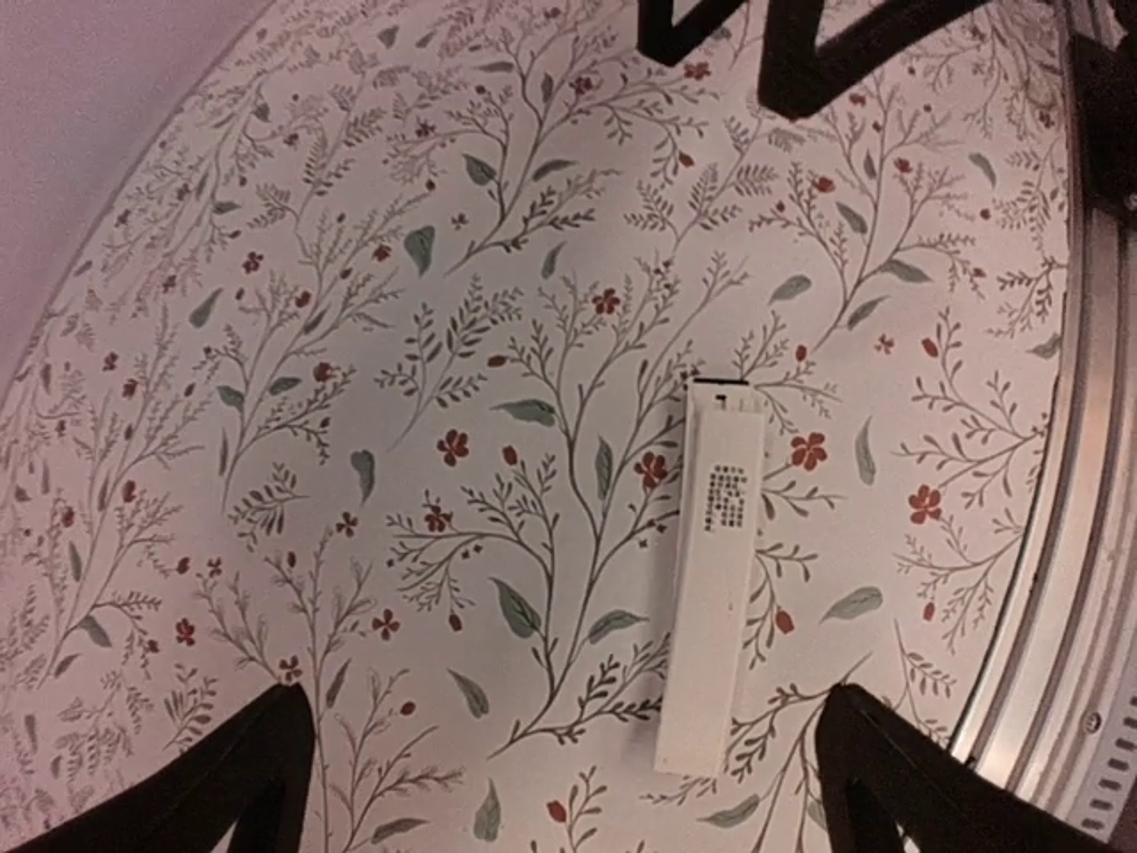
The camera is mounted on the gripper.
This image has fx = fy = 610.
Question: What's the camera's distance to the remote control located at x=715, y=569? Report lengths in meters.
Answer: Depth: 0.229 meters.

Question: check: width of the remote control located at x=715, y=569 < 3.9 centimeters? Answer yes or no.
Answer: Yes.

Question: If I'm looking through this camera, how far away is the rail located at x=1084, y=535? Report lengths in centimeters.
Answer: About 22.2 centimeters.

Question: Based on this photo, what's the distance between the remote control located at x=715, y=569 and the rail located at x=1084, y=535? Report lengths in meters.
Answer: Somewhere around 0.202 meters.

